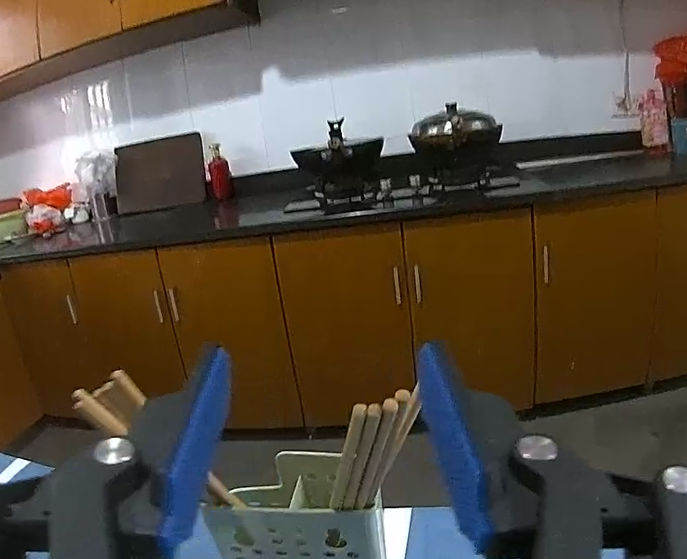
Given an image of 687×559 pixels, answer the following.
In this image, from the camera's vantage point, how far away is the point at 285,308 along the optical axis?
1517 millimetres

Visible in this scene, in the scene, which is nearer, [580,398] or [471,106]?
[580,398]

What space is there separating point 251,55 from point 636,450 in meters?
1.971

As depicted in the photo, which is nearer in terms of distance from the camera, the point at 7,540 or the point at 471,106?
the point at 7,540

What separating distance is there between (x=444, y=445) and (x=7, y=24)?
7.375 feet

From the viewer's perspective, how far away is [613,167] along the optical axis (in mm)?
1483

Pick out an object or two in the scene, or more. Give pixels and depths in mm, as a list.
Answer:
- pale green perforated utensil holder (316, 550): 333 mm
- kitchen counter (410, 210): 1381 mm

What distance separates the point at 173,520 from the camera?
8.2 centimetres

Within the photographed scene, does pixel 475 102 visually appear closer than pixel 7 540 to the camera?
No

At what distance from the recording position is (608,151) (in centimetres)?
176.1

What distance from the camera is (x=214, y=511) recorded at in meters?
0.329

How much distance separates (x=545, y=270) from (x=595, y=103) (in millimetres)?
846

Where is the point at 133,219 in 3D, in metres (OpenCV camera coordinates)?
(-0.827, -0.225, 1.856)

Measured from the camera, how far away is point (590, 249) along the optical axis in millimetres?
1357

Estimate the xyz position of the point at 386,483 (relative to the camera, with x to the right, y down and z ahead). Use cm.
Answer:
(12.9, 60.3, 139.8)

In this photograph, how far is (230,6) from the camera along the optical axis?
59.54 inches

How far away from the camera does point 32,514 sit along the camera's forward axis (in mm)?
73

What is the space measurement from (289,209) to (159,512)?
1537mm
